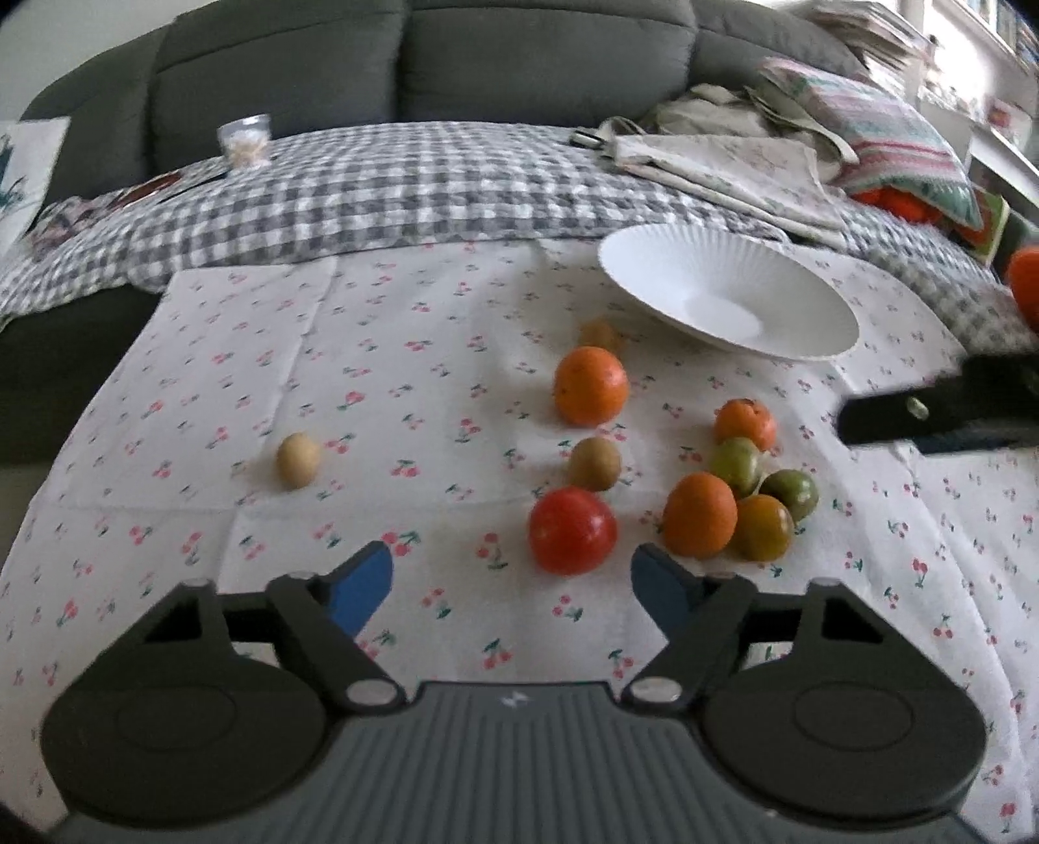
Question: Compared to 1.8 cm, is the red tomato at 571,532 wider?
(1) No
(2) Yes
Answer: (2)

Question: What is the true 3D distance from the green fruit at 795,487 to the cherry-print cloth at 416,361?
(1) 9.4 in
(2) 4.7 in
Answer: (1)

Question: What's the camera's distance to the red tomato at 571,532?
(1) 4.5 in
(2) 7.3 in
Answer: (2)

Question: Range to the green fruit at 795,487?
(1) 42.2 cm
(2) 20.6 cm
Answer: (2)

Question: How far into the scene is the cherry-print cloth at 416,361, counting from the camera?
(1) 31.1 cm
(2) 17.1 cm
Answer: (1)

